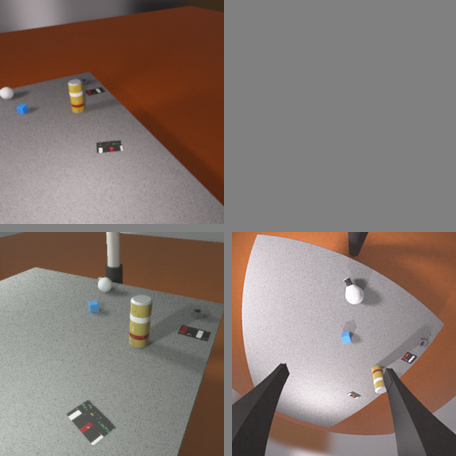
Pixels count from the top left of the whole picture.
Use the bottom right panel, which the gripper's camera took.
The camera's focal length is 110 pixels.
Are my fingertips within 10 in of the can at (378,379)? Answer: Nope.
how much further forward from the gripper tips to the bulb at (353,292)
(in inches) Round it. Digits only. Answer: 11
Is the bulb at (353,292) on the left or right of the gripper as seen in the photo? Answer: right
